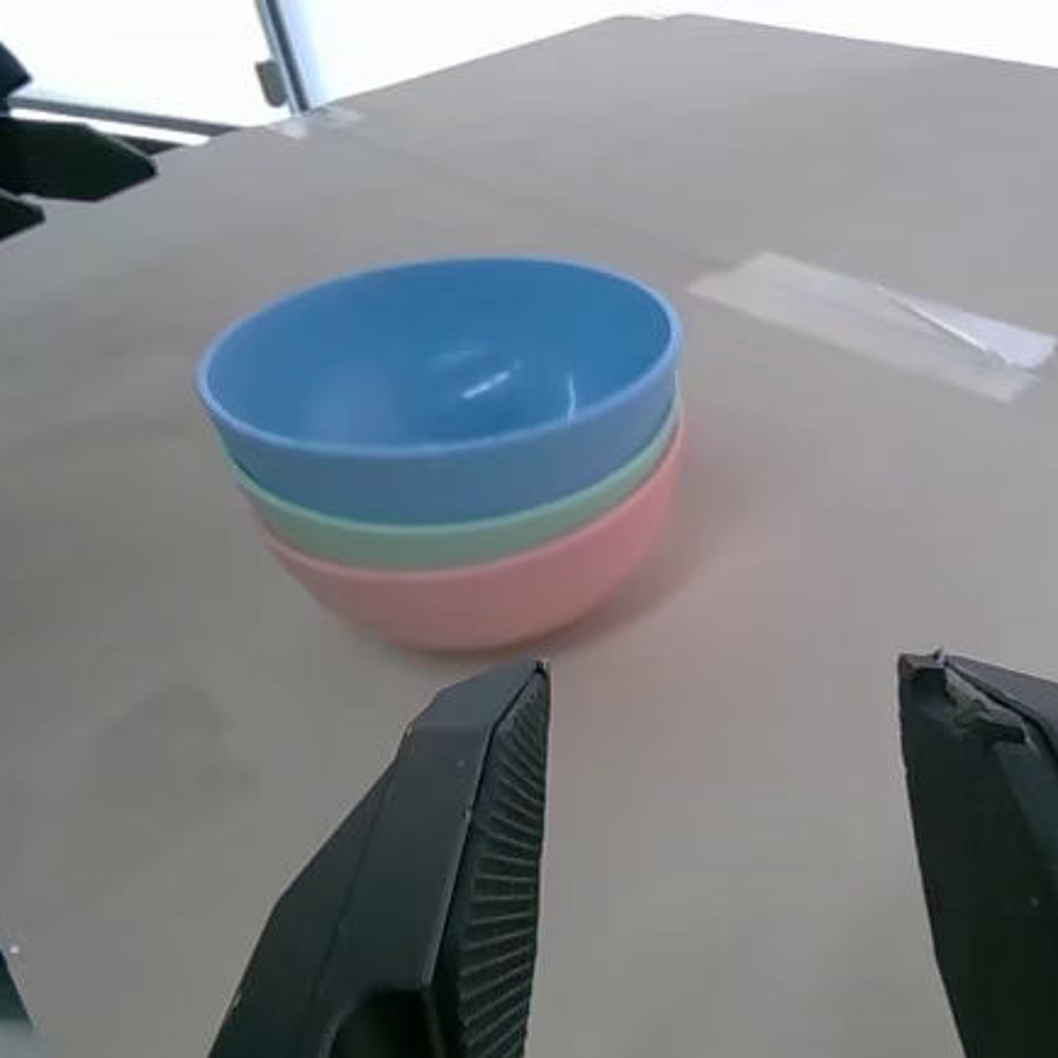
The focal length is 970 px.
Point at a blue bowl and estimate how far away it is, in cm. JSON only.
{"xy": [437, 391], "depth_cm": 32.8}
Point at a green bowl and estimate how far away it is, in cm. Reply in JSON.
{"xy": [349, 542], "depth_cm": 24.5}
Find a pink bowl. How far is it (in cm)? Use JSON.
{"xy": [522, 596], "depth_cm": 26.0}
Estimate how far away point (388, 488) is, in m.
0.23
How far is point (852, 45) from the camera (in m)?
0.77
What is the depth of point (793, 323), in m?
0.44
